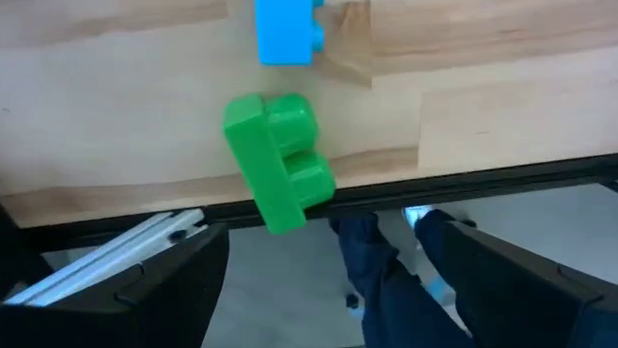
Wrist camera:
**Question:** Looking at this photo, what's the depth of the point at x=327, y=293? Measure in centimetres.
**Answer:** It's roughly 101.2 cm from the lens.

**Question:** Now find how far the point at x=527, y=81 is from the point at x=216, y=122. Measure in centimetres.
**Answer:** My estimate is 16.2 cm.

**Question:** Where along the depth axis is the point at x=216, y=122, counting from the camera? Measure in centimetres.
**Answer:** Approximately 17.0 cm.

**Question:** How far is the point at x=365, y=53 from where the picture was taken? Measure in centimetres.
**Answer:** I'd say 15.4 cm.

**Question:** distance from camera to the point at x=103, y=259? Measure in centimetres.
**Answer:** Approximately 16.8 cm.

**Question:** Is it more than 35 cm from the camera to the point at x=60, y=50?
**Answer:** nope

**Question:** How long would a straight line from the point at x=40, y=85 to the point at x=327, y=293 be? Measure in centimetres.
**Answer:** It's about 97.2 cm.

